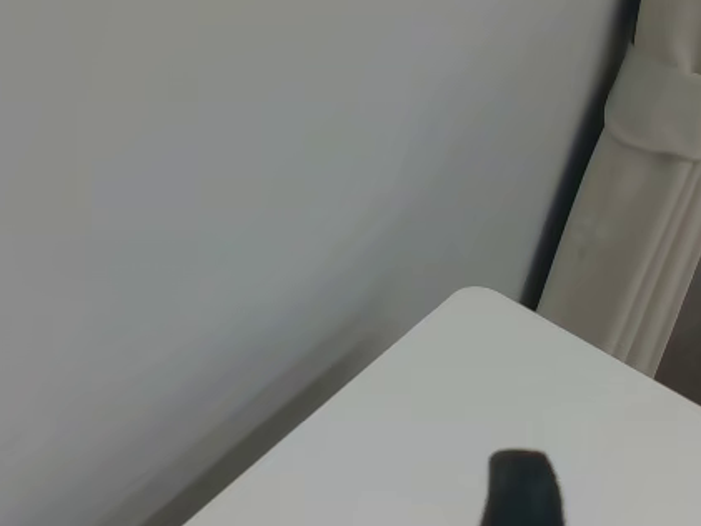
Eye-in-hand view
The scene depth at the point at (343, 45) is 0.729m.
Out of the point at (114, 155) and the point at (700, 122), closest to the camera is the point at (114, 155).
Looking through the camera, the point at (345, 127) is about 0.783m away.
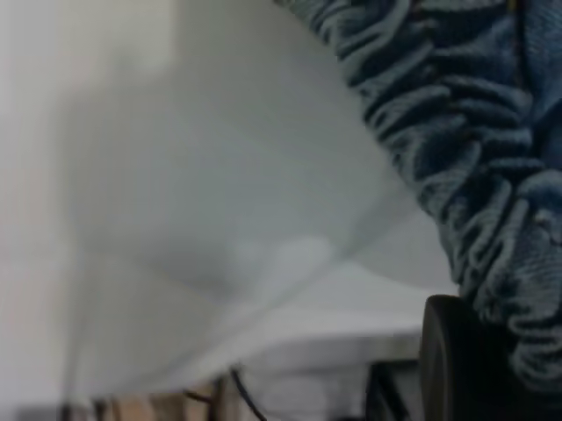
The scene depth at the point at (171, 57) is 0.189m.
Looking through the camera, the point at (126, 232) is about 0.214m away.
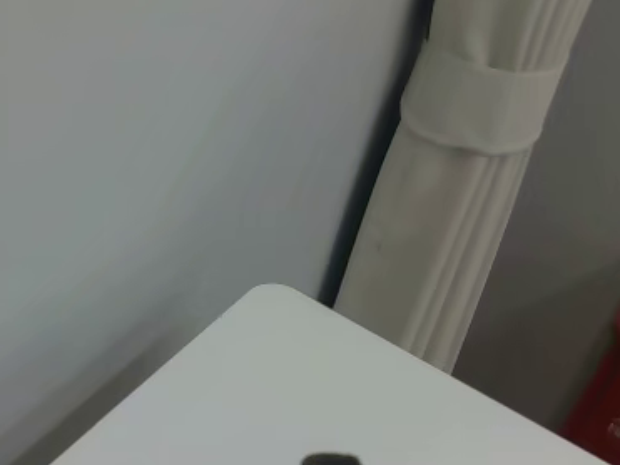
The scene depth at the tied white curtain at (492, 143) is 1.226m.
Looking through the camera, the point at (356, 216) is about 1.410m away.
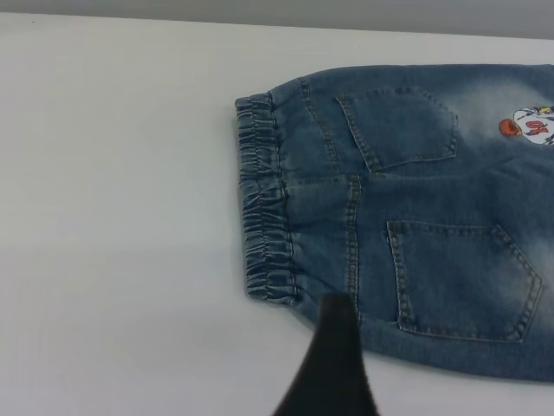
The scene depth at the waistband at (264, 199) is 0.498m.
Looking through the camera, the point at (412, 53) is about 0.716m away.
